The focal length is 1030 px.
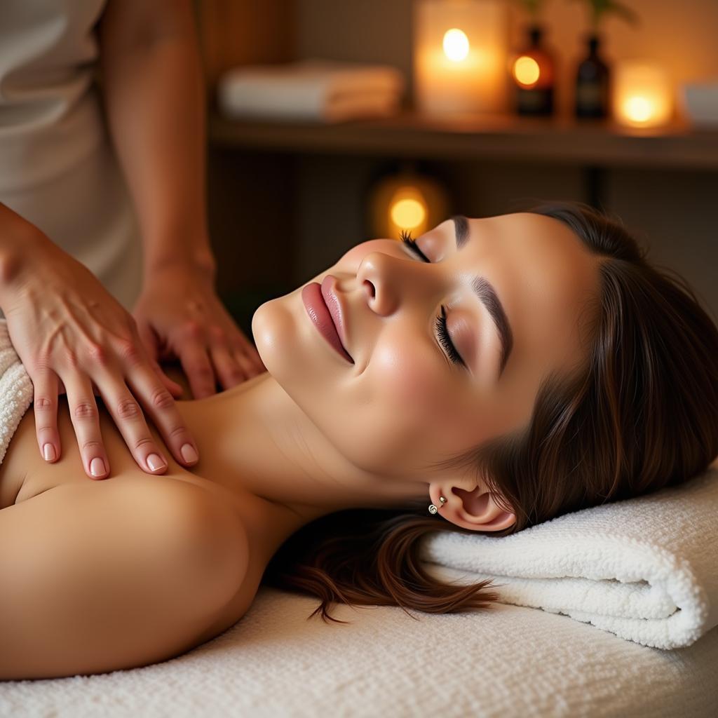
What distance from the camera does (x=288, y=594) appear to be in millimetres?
1337

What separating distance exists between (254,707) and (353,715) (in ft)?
0.31

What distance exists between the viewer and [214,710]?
0.97 metres

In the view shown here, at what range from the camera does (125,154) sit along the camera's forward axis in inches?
68.5

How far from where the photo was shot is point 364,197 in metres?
3.33

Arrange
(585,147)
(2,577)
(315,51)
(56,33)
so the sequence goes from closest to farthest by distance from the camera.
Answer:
(2,577) < (56,33) < (585,147) < (315,51)

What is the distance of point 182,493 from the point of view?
45.6 inches

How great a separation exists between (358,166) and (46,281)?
2217mm

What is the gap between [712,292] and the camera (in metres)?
2.90

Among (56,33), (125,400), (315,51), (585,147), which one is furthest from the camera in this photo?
(315,51)

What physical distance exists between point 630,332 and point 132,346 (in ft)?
2.03

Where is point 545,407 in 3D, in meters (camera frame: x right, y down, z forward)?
(0.23, 0.06, 1.25)

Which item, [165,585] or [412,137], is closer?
[165,585]

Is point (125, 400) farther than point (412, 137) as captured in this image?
No

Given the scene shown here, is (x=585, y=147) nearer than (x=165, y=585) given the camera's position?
No

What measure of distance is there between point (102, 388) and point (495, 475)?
0.50 m

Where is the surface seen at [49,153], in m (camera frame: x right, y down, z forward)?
(-0.49, -0.32, 1.61)

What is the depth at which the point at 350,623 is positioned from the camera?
1187 millimetres

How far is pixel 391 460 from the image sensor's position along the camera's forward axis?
127 centimetres

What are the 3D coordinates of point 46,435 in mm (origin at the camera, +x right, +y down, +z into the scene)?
(-368, 91, 1211)

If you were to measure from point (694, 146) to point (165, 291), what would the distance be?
4.66 ft

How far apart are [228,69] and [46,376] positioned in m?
2.11

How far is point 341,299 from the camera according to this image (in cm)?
124
